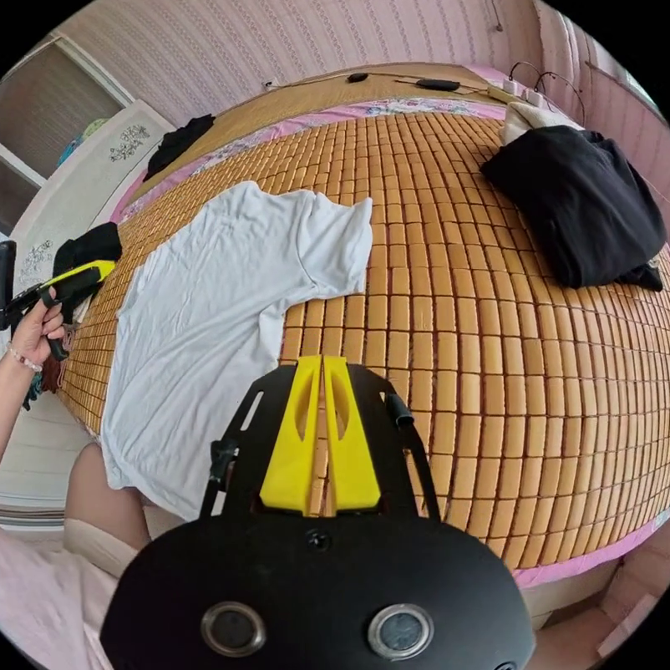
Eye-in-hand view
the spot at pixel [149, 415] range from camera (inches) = 11.0
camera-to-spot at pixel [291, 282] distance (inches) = 11.4
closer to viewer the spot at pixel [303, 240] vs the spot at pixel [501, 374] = spot at pixel [501, 374]
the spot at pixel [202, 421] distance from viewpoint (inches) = 9.8
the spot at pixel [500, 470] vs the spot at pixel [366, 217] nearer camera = spot at pixel [500, 470]
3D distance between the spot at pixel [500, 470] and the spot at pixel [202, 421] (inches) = 13.0
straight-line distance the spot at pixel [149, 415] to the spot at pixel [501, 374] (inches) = 18.3
